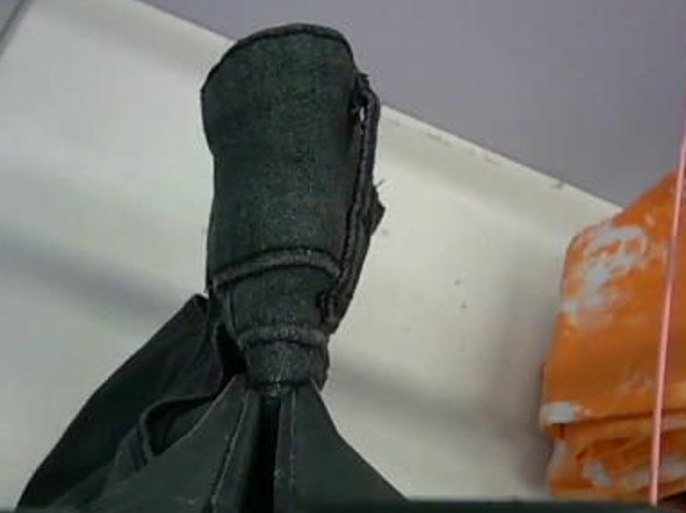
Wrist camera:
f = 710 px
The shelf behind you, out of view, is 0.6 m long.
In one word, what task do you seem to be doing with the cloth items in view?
Folding
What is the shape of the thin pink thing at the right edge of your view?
It is a long, thin, nearly straight line.
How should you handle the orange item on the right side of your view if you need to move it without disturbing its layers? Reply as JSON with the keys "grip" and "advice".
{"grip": "gentle", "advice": "Support it from underneath and keep it level so its layers stay together"}
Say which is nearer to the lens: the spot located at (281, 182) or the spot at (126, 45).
The spot located at (281, 182)
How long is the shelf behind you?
The shelf behind you is 0.6 m long.
